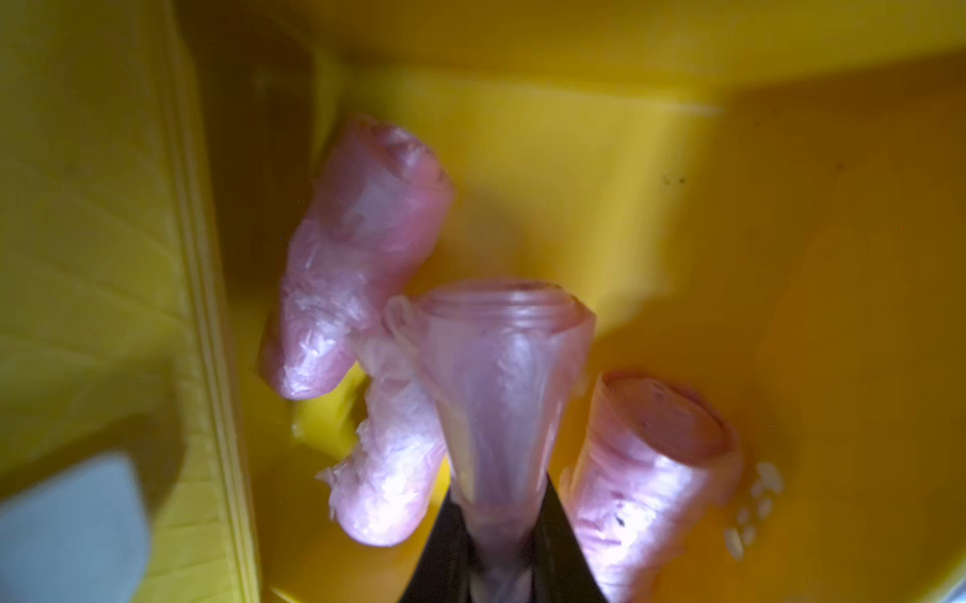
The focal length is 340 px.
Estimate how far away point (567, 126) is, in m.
0.102
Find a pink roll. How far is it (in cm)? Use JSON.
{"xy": [367, 233], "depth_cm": 9.8}
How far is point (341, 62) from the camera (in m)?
0.121
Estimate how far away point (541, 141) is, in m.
0.106
